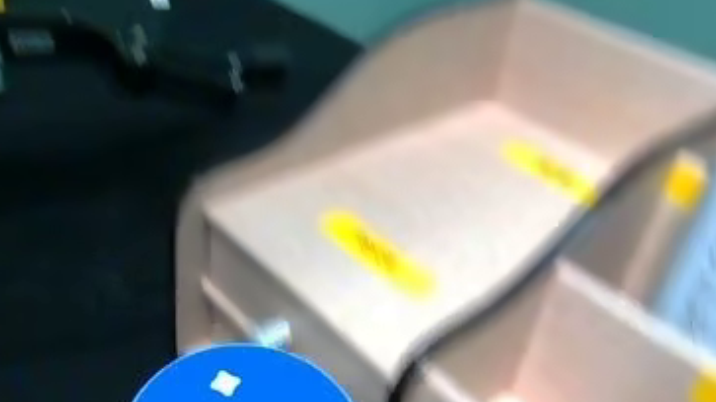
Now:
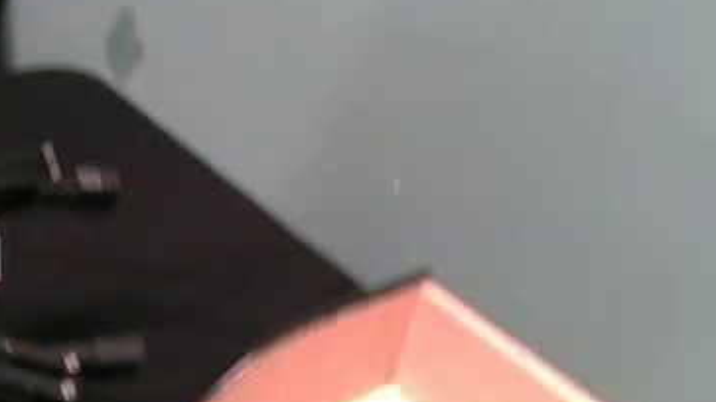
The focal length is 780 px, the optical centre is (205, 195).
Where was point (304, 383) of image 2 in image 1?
[425, 79]
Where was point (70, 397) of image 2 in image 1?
[237, 86]
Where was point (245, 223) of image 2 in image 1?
[331, 48]
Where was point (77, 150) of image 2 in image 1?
hidden
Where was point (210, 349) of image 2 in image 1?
hidden
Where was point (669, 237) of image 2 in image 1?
out of view
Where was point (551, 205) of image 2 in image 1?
out of view
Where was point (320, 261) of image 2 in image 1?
hidden
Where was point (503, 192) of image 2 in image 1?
out of view
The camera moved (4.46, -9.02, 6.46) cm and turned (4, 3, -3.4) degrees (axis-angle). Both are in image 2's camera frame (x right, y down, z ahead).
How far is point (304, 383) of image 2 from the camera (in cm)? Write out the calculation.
In image 1: (425, 79)
Lens distortion: small
With the camera's turn undone = (425, 79) rotated by (-4, -3, 3.4) degrees = (385, 147)
Parallax in y = 147 − 383 = -236 px
Pixels from centre = 147 − 195 = -48 px
Depth = (focal length × move down − pixels from centre × move ahead) / parallax = (780 × (-9.02) − (-48) × 6.46) / (-236) = (-7035.6 − (-310.08)) / (-236) = -6725.52 / (-236) = 28.5 cm
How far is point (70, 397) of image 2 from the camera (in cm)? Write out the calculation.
In image 1: (237, 86)
Lens distortion: small
With the camera's turn undone = (237, 86) rotated by (-4, -3, 3.4) degrees = (201, 142)
Parallax in y = 142 − 397 = -255 px
Pixels from centre = 142 − 195 = -53 px
Depth = (focal length × move down − pixels from centre × move ahead) / parallax = (780 × (-9.02) − (-53) × 6.46) / (-255) = (-7035.6 − (-342.38)) / (-255) = -6693.22 / (-255) = 26.2 cm
